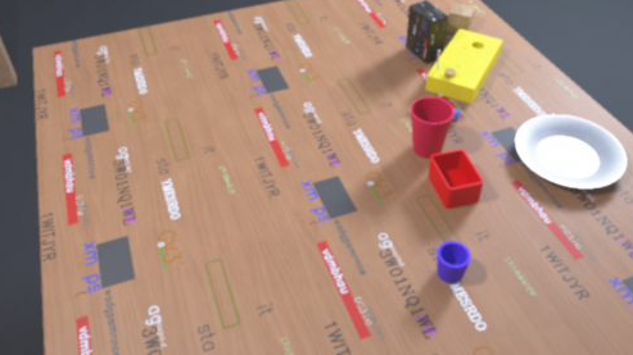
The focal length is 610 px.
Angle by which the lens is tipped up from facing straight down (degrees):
44
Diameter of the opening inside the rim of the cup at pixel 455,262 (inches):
1.6
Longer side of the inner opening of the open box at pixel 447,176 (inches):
3.1
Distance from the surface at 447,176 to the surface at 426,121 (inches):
4.5
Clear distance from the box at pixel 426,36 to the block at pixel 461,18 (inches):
3.0
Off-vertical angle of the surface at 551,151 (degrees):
90
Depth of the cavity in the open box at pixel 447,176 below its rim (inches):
1.7
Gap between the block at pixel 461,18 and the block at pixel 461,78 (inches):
1.5
